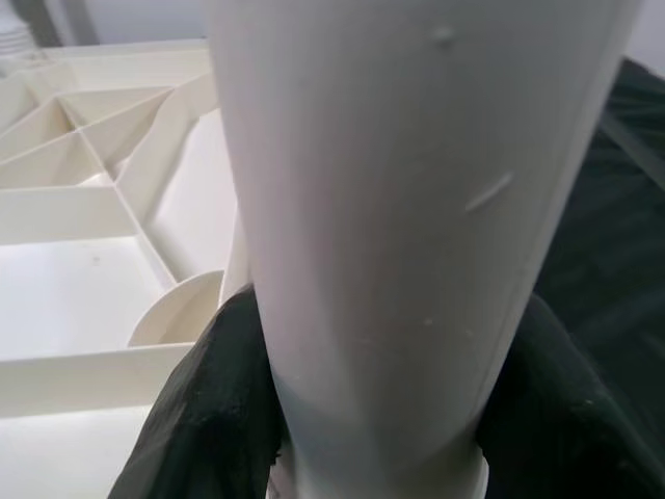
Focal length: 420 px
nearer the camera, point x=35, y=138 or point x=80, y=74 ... point x=35, y=138
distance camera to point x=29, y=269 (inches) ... 8.3
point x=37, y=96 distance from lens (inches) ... 14.6
